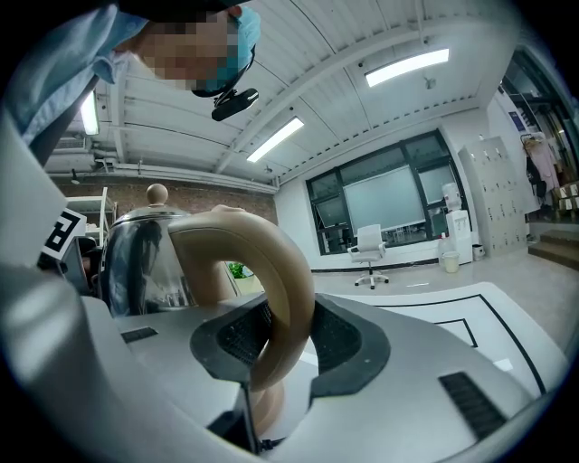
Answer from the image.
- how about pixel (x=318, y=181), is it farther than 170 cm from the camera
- Yes.
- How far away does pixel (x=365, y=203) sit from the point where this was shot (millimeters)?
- 2905 mm.
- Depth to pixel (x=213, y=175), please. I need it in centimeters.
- 246.5 cm.
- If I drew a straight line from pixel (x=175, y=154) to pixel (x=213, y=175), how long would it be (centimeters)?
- 87.5 cm.
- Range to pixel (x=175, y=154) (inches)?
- 75.7 in.
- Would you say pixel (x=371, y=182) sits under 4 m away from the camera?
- Yes.
